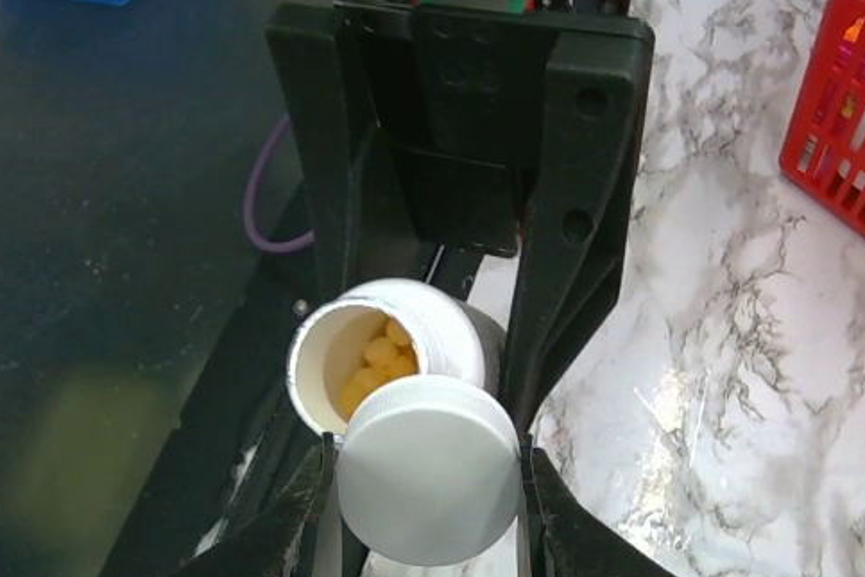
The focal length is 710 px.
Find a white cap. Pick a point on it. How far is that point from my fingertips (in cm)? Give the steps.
Where the fingertips would meet: pixel (438, 468), depth ≈ 14.9 cm
White cap: pixel (428, 477), depth ≈ 13.9 cm
Ahead = object depth − fingertip depth = 13.9 − 14.9 = -1.0 cm
Right of the fingertips ≈ -0.1 cm
Down from the fingertips ≈ 0.1 cm
Distance = √(ahead² + right² + down²) = √((-1.0)² + (-0.1)² + 0.1²) = 1.0 cm
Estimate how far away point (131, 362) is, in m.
0.503
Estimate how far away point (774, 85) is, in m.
0.581
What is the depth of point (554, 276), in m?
0.190
